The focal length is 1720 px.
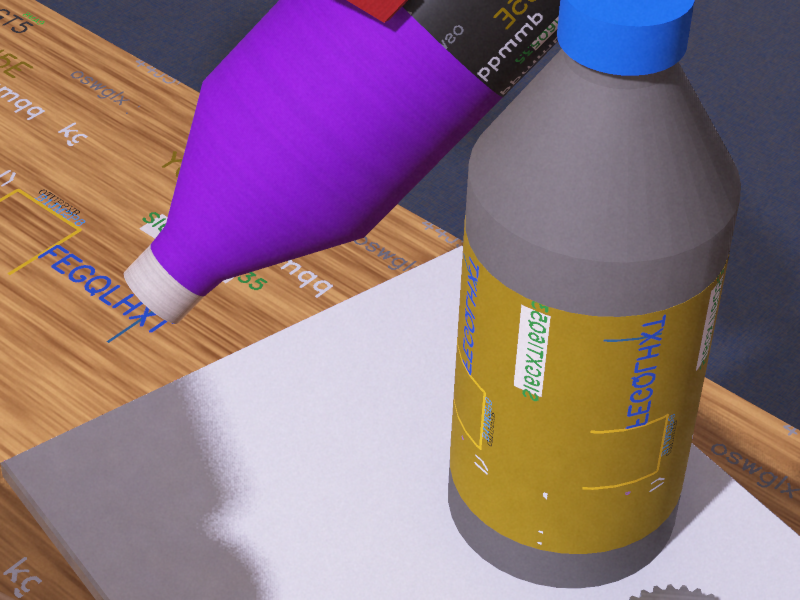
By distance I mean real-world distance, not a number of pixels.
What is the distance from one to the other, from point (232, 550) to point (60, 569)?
14.53 inches

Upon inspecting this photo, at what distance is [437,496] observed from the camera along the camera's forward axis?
19.74 inches

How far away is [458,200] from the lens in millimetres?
2163

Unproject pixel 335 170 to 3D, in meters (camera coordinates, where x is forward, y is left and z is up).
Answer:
(0.636, 0.024, 0.048)

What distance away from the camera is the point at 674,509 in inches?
18.97

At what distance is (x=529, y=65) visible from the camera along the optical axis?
651mm

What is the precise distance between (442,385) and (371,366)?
24 mm

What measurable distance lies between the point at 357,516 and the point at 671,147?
15.8 centimetres

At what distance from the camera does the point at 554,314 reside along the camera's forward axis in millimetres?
411

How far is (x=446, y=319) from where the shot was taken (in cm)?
55.8

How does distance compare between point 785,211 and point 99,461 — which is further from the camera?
point 785,211

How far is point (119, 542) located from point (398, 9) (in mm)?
226

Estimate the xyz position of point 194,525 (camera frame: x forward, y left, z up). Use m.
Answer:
(0.491, 0.059, -0.065)

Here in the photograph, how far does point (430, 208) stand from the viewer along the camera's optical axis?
2.150 meters

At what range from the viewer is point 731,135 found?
7.479 ft

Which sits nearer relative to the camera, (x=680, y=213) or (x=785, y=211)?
(x=680, y=213)

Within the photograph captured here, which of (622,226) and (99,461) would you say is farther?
(99,461)
